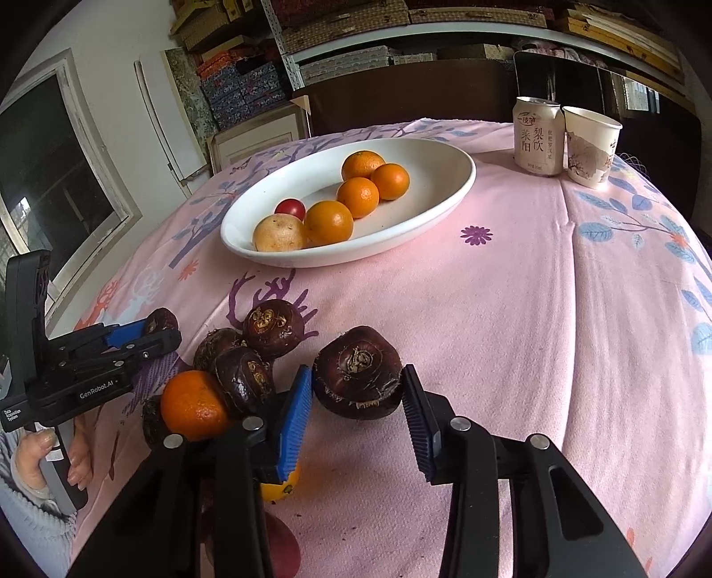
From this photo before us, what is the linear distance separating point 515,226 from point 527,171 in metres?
0.129

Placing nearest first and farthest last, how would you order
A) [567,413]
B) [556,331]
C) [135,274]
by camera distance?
[567,413], [556,331], [135,274]

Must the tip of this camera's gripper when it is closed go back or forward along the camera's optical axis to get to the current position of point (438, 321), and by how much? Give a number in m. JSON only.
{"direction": "forward", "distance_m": 0.023}

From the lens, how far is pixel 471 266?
17.4 centimetres

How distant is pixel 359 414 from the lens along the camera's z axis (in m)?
0.104

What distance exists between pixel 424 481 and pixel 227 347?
12.9 cm

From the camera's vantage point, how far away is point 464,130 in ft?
1.200

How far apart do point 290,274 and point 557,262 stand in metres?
0.203

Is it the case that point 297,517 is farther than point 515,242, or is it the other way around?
point 515,242

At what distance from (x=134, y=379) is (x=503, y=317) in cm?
29.7

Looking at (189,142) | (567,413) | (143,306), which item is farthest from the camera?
(189,142)

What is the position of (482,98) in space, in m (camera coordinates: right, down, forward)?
(0.458, -0.758, 0.723)

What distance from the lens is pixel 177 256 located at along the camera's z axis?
12.39 inches

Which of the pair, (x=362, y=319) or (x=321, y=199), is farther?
(x=321, y=199)

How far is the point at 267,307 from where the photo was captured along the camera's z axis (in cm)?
16.4

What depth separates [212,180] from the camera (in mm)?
547

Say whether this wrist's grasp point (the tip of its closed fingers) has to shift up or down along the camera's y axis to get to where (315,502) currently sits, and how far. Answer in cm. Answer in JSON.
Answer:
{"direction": "down", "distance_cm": 5.5}

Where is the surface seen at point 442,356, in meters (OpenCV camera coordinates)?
(0.044, 0.028, 0.137)

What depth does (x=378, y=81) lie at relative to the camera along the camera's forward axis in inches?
32.04

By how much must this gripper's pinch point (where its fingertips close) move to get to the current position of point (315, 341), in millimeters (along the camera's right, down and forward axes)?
(-27, -13, 36)

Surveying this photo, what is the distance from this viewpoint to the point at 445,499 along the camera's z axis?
89mm

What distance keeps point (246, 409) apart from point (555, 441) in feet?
0.474

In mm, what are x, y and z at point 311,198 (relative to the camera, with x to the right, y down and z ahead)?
(-53, -121, 297)

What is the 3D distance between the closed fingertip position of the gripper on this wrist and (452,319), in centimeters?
6.4

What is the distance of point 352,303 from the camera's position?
0.179 metres

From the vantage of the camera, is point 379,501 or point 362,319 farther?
point 362,319

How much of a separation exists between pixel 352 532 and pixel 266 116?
138.6 cm
